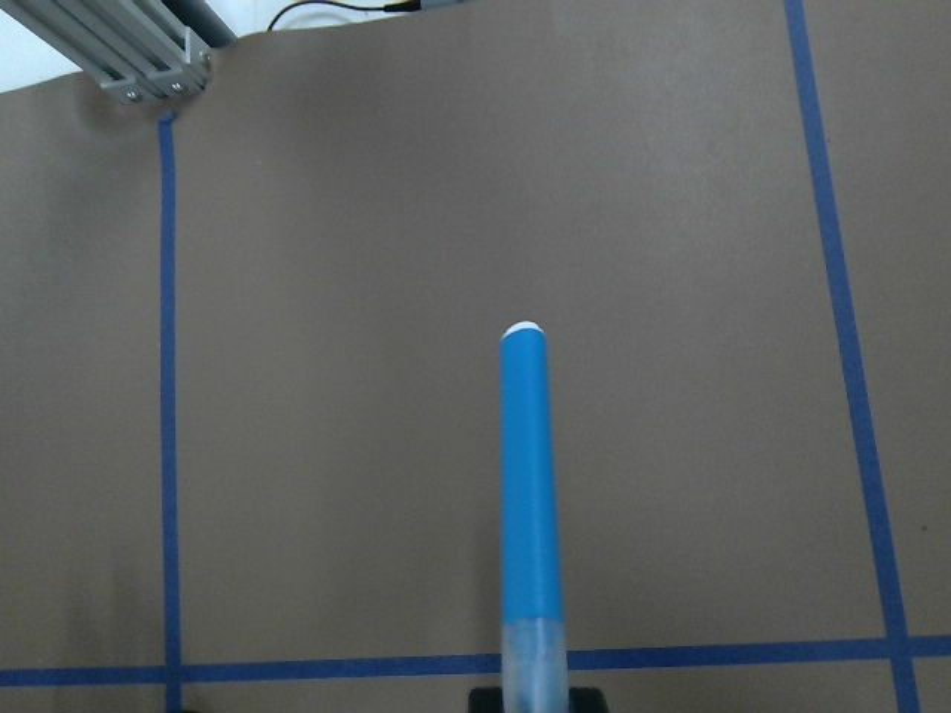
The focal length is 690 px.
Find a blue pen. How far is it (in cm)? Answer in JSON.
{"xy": [532, 612], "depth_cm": 15.1}
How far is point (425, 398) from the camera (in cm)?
36.3
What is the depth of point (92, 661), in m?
0.370
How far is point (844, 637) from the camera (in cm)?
31.8
